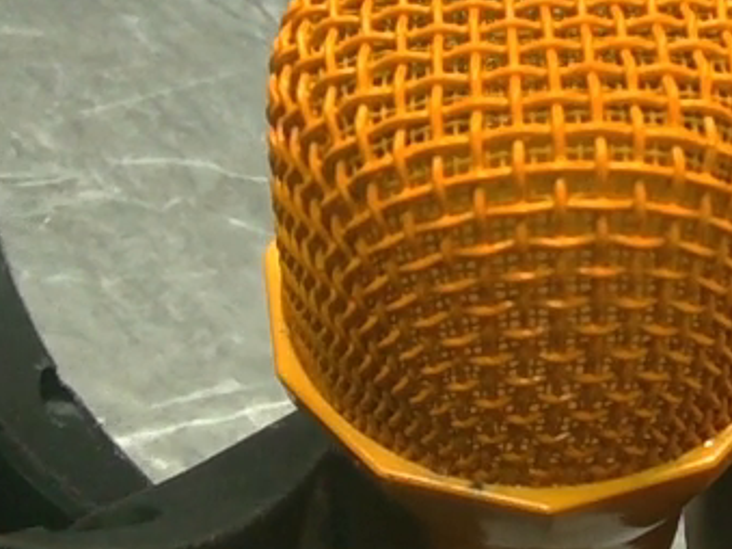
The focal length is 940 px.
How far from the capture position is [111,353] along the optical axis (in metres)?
0.402

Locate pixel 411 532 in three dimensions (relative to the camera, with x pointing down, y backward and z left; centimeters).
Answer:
(2.9, -10.7, -0.5)

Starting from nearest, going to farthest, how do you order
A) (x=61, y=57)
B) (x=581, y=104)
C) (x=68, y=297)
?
1. (x=581, y=104)
2. (x=68, y=297)
3. (x=61, y=57)

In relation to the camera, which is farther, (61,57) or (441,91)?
(61,57)

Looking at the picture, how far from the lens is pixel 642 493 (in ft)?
0.259

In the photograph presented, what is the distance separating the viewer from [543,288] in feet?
0.224

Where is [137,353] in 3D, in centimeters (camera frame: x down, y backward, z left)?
(3.1, -40.4, 8.7)

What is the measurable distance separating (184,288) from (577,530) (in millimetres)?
357

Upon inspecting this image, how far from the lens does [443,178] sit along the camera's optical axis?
0.068 metres

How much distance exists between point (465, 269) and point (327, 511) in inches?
1.05

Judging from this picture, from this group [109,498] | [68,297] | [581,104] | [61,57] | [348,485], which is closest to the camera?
[581,104]

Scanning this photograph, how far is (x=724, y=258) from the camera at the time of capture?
0.068 metres

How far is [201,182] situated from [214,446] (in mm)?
139

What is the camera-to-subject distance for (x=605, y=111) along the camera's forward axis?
6.6 centimetres

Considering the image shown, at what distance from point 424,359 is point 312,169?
0.017m

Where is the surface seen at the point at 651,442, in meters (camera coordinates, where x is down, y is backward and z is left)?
(0.014, -0.077, -0.024)

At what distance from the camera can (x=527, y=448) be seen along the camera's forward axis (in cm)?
7.6

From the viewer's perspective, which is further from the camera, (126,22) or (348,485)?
(126,22)

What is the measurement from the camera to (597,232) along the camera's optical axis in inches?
2.60

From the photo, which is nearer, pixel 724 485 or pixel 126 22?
pixel 724 485

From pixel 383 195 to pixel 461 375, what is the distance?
1.5cm

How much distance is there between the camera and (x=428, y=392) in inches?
2.98
